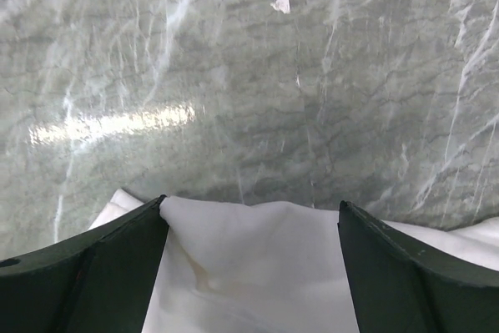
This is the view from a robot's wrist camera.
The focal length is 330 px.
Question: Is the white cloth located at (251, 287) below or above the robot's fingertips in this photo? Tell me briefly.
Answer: The white cloth located at (251, 287) appears below the robot's fingertips in the photo.

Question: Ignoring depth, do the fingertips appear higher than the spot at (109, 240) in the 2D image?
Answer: Yes.

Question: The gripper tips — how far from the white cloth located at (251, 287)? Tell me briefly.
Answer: That's about 1.7 inches.

